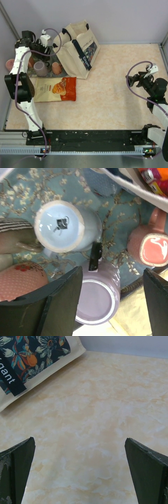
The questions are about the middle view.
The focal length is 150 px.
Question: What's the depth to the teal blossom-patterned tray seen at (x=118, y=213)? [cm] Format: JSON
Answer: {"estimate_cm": 27}

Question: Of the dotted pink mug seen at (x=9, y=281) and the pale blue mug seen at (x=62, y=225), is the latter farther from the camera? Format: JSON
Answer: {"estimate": false}

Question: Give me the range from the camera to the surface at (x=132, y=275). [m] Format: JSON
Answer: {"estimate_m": 0.28}

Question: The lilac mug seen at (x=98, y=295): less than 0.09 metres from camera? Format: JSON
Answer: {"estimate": false}

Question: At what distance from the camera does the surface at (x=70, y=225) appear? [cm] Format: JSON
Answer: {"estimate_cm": 20}

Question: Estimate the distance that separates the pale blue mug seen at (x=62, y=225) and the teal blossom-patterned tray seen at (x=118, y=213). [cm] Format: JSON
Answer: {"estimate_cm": 12}

